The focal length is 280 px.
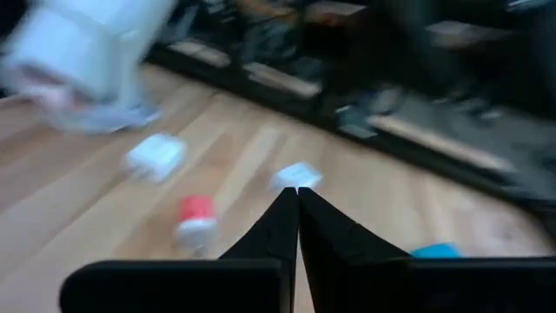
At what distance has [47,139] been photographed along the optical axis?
294 mm

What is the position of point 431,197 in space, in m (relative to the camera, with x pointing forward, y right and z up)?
(0.412, 0.226, -0.064)

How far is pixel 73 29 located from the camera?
0.26 meters

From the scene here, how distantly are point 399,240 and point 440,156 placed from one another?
0.819ft

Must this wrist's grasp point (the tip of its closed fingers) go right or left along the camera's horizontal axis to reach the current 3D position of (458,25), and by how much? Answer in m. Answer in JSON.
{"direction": "right", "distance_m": 0.091}

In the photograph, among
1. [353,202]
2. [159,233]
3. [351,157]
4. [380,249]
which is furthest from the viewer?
[351,157]

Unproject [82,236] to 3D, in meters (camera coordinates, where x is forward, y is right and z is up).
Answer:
(0.223, -0.154, -0.066)

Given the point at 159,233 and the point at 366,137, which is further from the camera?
the point at 366,137

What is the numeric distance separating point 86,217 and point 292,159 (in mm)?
243

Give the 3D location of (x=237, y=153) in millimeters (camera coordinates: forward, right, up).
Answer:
(367, -51, 1)

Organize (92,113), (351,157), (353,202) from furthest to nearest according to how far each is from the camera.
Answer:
(351,157) > (353,202) > (92,113)

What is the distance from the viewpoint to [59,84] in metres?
0.28

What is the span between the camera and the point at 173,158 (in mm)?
294

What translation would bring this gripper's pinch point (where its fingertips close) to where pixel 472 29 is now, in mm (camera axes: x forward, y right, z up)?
(45, 97, 87)

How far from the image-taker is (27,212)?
22.6cm

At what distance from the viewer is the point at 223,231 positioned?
0.27 m

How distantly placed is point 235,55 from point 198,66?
8.6 cm

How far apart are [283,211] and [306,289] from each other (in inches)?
7.42

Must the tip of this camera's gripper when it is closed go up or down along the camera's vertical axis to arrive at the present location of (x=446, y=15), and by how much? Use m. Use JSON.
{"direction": "up", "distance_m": 0.096}

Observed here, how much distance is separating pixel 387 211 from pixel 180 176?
25.3cm

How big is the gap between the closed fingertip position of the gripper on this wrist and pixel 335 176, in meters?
0.29

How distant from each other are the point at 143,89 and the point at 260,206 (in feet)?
0.89

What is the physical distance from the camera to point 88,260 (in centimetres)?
21.0

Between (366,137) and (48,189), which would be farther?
(366,137)

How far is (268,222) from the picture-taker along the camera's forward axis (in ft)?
0.25

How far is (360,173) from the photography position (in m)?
0.41

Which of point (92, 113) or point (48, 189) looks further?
point (92, 113)
